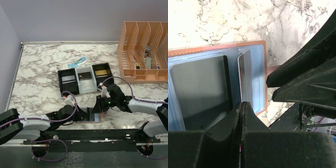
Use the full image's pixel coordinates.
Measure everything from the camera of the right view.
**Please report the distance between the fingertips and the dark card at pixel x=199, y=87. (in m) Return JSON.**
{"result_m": 0.043}

